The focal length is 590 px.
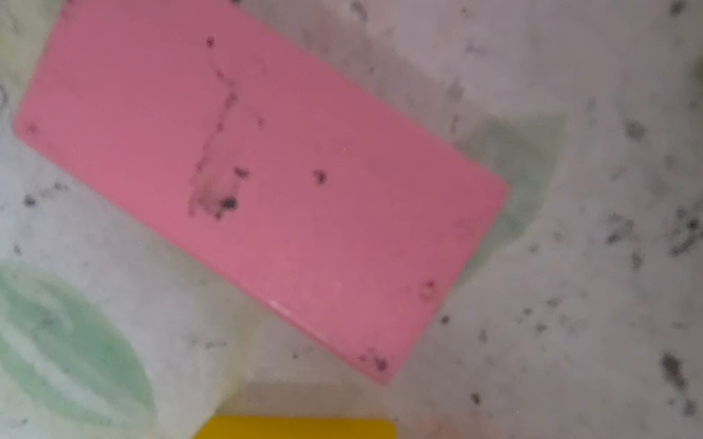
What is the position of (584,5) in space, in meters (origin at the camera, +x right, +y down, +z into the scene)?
(0.031, -0.026, 0.088)

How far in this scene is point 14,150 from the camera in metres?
0.094

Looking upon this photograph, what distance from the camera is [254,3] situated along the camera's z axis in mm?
91

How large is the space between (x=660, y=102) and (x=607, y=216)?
0.016 m

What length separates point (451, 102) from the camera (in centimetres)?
8.9

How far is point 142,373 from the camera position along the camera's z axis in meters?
0.092

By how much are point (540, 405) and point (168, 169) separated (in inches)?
2.47

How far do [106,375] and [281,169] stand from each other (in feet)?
0.154

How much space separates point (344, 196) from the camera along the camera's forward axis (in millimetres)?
75

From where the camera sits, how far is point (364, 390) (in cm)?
9.0

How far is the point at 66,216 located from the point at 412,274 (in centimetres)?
5.7

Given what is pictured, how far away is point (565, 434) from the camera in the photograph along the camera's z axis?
0.088m

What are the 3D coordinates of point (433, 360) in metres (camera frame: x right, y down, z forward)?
(0.012, 0.021, 0.089)

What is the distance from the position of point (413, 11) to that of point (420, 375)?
50mm

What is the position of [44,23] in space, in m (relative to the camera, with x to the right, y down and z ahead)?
(-0.048, -0.027, 0.093)

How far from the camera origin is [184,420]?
0.092 m

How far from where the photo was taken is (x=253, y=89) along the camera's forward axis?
0.076 m
